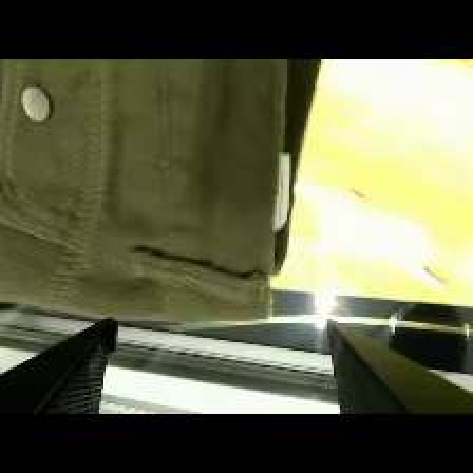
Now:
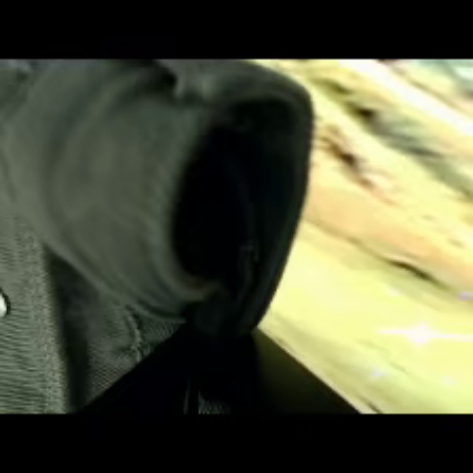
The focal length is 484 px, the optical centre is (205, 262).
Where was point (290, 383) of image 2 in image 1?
on the gripper
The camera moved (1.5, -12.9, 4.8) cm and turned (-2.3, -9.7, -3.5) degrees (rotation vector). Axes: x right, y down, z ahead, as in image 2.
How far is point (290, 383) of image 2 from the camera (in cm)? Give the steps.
Same point in image 1: it moves with the camera, so can't triangulate
Depth ≈ 14.3 cm
